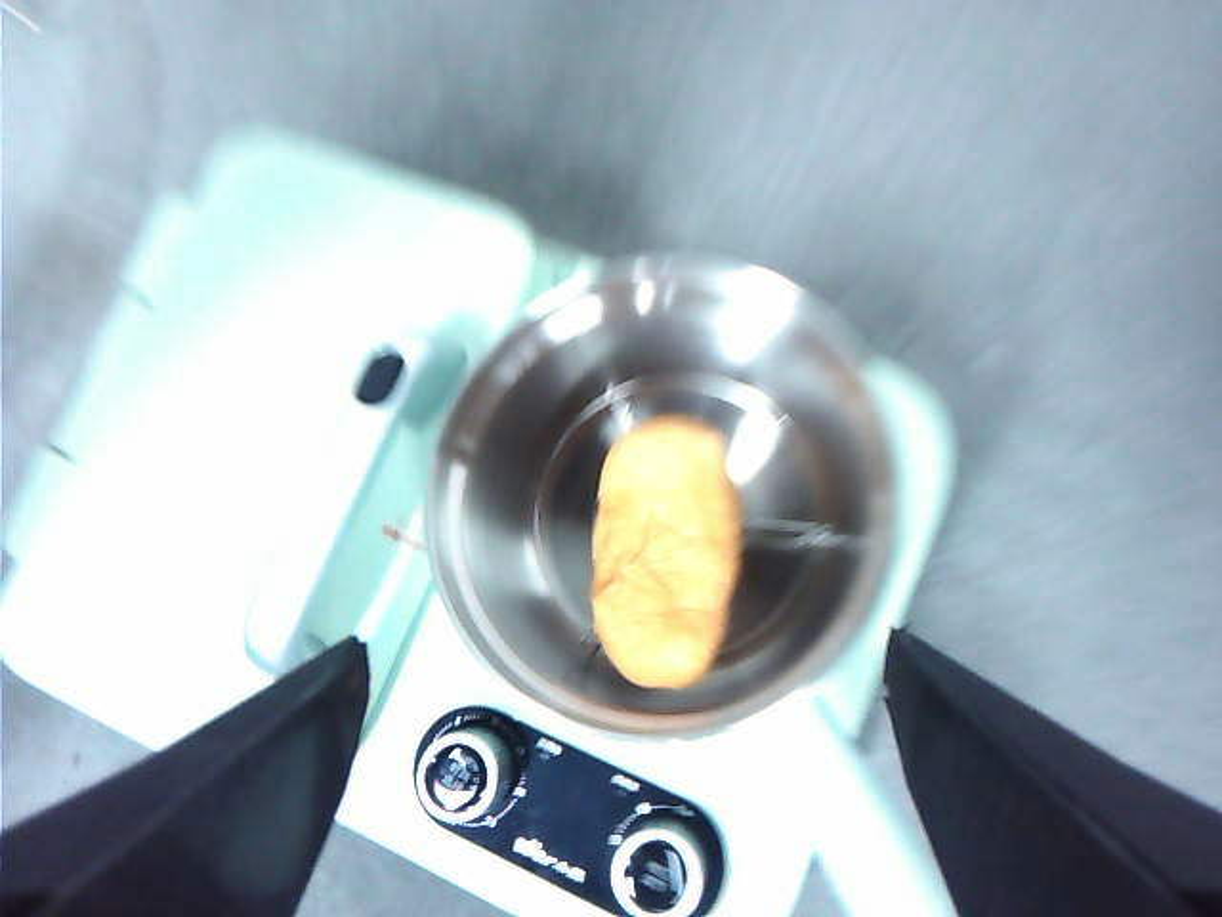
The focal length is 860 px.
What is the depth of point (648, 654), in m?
0.273
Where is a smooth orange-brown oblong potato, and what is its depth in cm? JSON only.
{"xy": [669, 551], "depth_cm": 27.7}
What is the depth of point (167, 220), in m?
0.392
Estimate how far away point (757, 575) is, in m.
0.296
